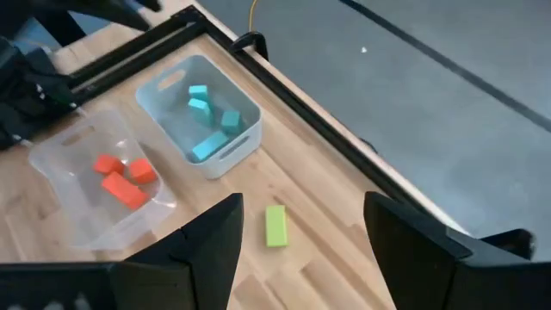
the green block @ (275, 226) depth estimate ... 42.4 cm.
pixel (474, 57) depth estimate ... 171.8 cm.
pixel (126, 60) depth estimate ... 60.6 cm.
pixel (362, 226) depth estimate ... 43.2 cm.
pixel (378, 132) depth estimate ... 149.9 cm.
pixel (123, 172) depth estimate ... 48.5 cm.
